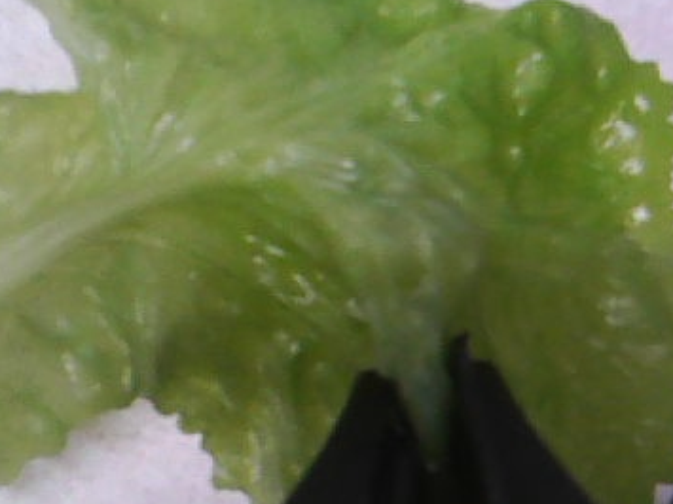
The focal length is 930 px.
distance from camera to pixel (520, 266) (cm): 14
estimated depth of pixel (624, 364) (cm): 14
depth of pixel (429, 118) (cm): 14
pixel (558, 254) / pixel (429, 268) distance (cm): 3
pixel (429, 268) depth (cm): 13
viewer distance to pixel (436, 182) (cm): 13
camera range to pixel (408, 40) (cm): 15
